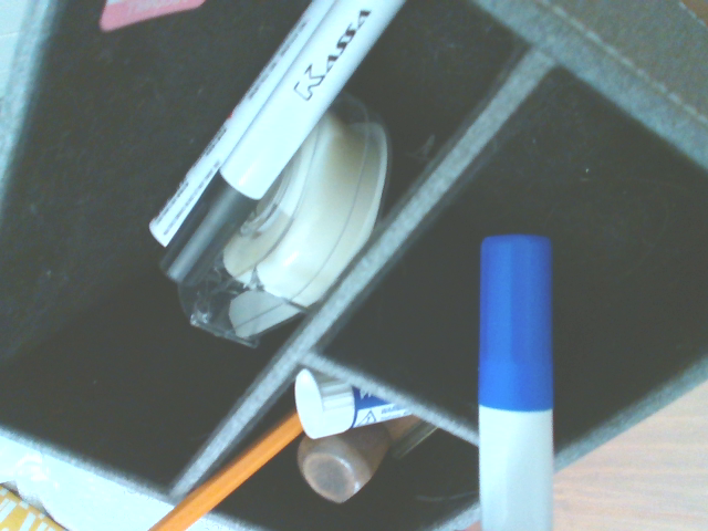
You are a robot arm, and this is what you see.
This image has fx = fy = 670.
How far does point 360,407 lie from the point of view of this shot? Tell me briefly.
=> 179 mm, roughly.
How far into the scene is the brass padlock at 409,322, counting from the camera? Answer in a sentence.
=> The camera can't see the brass padlock from here.
Is the camera more than 80 mm away from the white marker at 316,95?
=> Yes.
